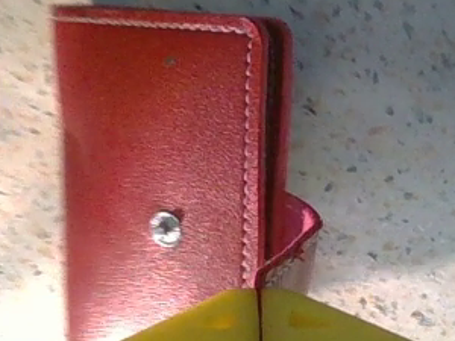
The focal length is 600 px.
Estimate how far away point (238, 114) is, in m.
0.141
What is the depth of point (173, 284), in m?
0.154
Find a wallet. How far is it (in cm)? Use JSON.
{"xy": [176, 99], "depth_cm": 14.6}
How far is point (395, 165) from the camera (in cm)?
15.5
